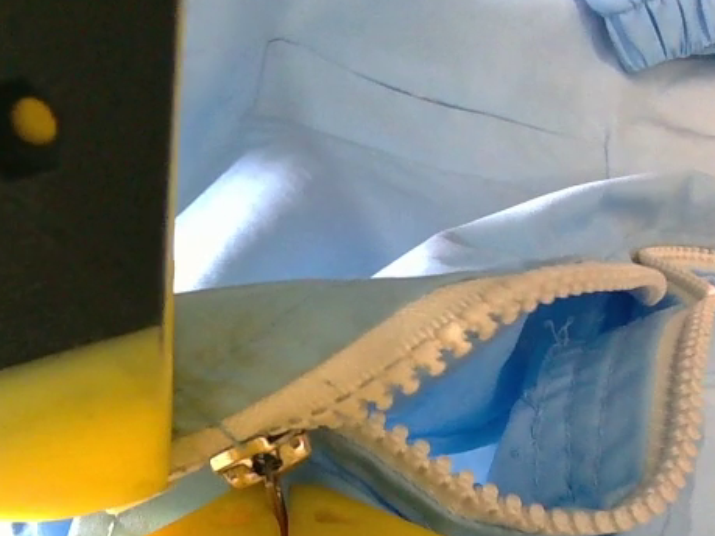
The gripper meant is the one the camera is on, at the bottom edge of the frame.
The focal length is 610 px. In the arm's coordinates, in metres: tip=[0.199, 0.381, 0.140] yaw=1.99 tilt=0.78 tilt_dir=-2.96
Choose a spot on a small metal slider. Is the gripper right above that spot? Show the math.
Small metal slider: at (262, 457)
Where the gripper would land: (205, 499)
Error right in the picture ~ -0.006 m, ignoring height (the point only appears right of the landing spot because of the viewpoint)
Error up in the picture ~ 0.008 m
Picture right, in the arm's axes = (cos(yaw), sin(yaw)) = (cos(1.99), sin(1.99)) = (-0.407, 0.913)
Picture up, in the arm's axes = (-sin(yaw), cos(yaw)) = (-0.913, -0.407)
Move = error right * picture right + error up * picture up = -0.006 * (-0.407, 0.913) + 0.008 * (-0.913, -0.407) = (-0.005, -0.009) m
New position = tip + move = (0.199, 0.381) + (-0.005, -0.009) = (0.194, 0.372) m
Distance to move = sqrt((-0.005)**2 + (-0.009)**2) = 0.010 m
Lined up (within 0.02 m)? 0.010 < 0.02, so yes
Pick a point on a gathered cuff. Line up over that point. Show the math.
Gathered cuff: at (687, 5)
Where the gripper would land: (205, 499)
Error right in the picture ~ 0.208 m
Error up in the picture ~ 0.204 m
Picture right, in the arm's axes = (cos(yaw), sin(yaw)) = (cos(1.99), sin(1.99)) = (-0.407, 0.913)
Picture up, in the arm's axes = (-sin(yaw), cos(yaw)) = (-0.913, -0.407)
Move = error right * picture right + error up * picture up = 0.208 * (-0.407, 0.913) + 0.204 * (-0.913, -0.407) = (-0.271, 0.107) m
New position = tip + move = (0.199, 0.381) + (-0.271, 0.107) = (-0.072, 0.488) m
Distance to move = sqrt((-0.271)**2 + 0.107**2) = 0.291 m
Lined up before the move (within 0.02 m)? 0.291 >= 0.02, so no
